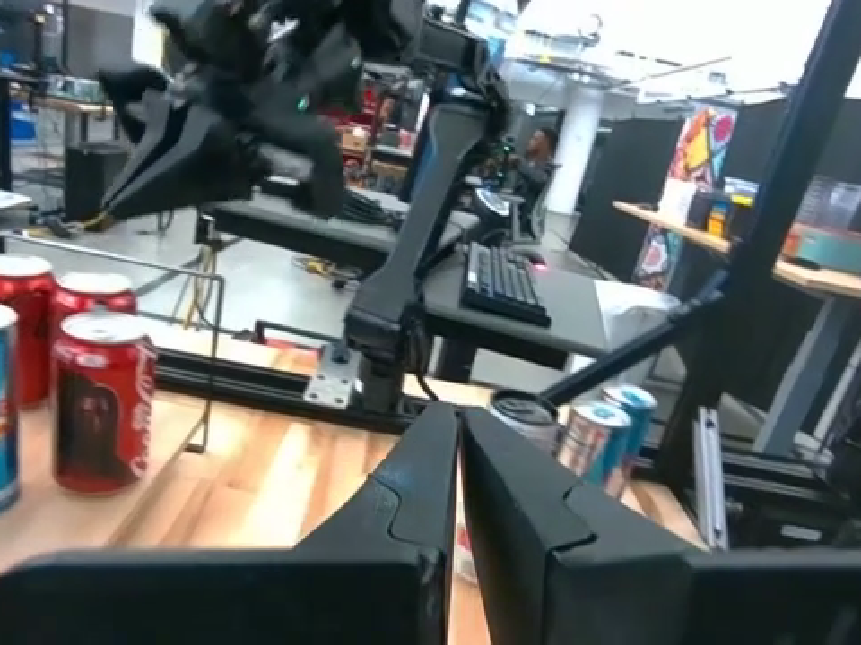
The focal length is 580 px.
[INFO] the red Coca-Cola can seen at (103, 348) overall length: 0.128 m.
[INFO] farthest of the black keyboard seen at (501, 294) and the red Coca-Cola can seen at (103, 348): The black keyboard.
